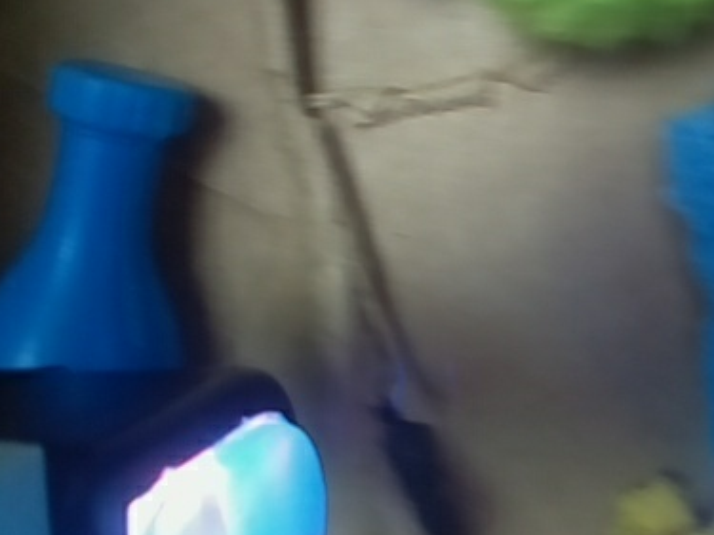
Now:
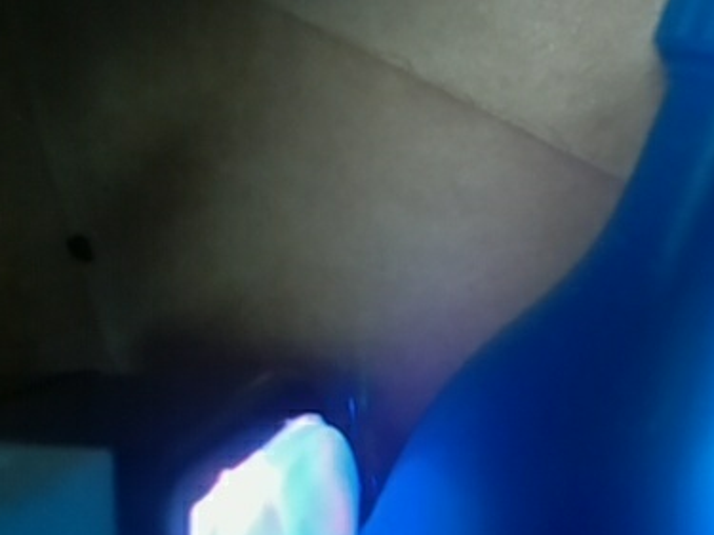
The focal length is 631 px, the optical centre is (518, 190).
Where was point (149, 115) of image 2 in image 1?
out of view
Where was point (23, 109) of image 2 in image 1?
out of view
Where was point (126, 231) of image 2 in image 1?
out of view
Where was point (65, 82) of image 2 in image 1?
out of view
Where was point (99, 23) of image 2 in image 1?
out of view
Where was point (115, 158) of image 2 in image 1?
out of view
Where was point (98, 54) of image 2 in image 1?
out of view
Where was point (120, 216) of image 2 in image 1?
out of view
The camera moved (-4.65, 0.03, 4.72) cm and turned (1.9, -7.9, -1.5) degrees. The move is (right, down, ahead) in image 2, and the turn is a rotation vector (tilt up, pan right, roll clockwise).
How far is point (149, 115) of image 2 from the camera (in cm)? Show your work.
Match in image 1: out of view, so can't triangulate
Estimated depth ≈ 6.9 cm
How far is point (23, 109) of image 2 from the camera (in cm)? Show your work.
Match in image 1: out of view, so can't triangulate
Estimated depth ≈ 7.2 cm
